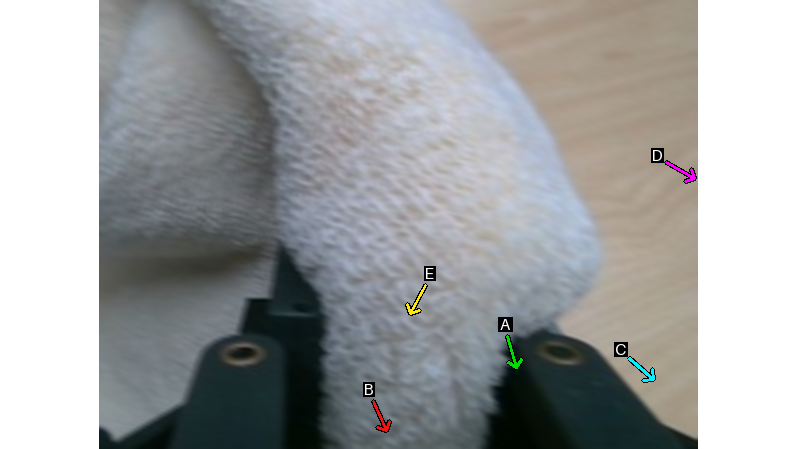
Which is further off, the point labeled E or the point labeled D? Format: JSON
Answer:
{"answer": "point labeled D"}
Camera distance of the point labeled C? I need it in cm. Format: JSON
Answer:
{"answer_cm": 28.4}
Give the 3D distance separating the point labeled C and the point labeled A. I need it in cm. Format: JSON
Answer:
{"answer_cm": 24.2}
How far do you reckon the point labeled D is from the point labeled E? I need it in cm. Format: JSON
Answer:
{"answer_cm": 34.7}
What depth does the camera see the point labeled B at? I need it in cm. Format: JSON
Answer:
{"answer_cm": 7.4}
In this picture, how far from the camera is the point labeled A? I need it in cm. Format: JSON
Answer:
{"answer_cm": 7.6}
